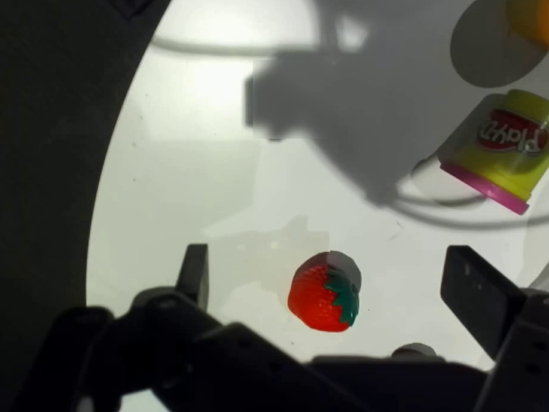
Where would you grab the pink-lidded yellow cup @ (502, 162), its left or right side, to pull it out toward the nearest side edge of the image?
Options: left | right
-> right
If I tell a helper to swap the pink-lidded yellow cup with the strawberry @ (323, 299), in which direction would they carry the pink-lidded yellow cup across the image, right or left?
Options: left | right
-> left
